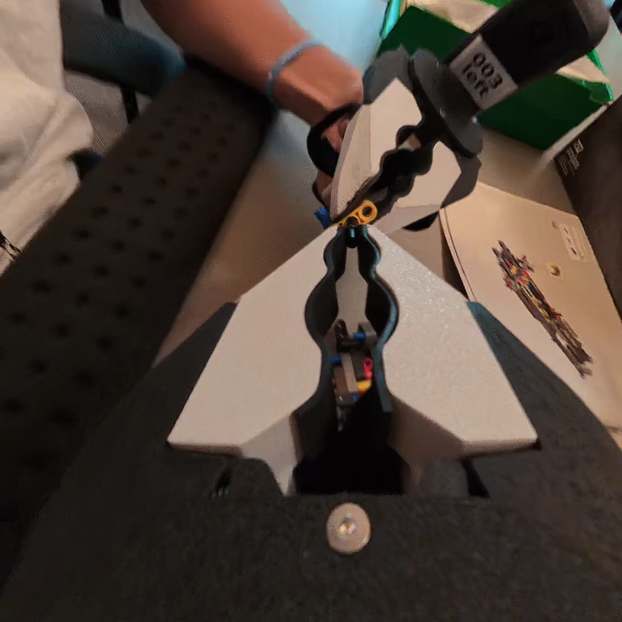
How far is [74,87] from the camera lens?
1.21 m

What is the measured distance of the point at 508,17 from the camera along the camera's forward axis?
0.574 ft

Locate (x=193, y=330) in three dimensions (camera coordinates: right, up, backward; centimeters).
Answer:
(-7.9, -1.0, -27.7)

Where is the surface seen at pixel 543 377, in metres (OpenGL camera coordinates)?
(0.047, -0.013, -0.072)

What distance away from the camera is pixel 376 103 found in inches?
6.67

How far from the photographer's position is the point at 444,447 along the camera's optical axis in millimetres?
65

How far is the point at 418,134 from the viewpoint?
21.2 cm

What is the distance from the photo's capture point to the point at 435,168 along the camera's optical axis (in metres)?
0.18

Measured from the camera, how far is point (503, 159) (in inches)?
17.81

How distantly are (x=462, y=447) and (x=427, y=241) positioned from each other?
0.33 meters

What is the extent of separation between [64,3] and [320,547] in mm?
559

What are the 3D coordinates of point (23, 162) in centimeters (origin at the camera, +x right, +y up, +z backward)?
(-19.0, 10.3, -26.8)

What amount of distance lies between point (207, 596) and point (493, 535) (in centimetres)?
3.6

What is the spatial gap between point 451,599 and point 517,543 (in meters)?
0.01

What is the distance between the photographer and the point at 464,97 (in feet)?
0.73

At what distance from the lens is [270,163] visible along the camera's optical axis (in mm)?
357
